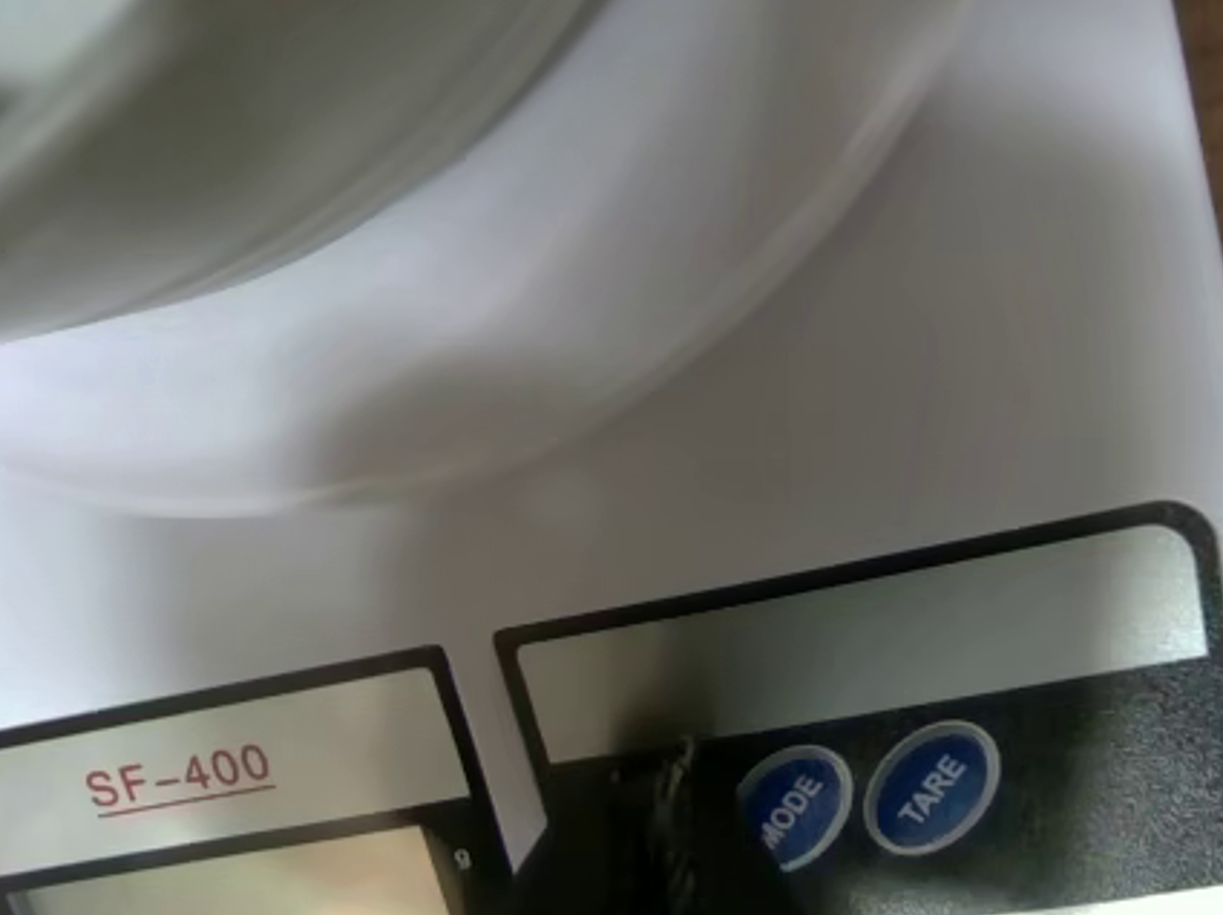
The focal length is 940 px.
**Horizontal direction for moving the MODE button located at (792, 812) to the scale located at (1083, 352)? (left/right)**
right

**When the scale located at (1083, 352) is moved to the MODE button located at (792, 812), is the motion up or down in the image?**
down

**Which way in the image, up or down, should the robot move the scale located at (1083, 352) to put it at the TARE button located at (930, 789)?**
down

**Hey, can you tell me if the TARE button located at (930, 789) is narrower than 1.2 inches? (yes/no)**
Yes.

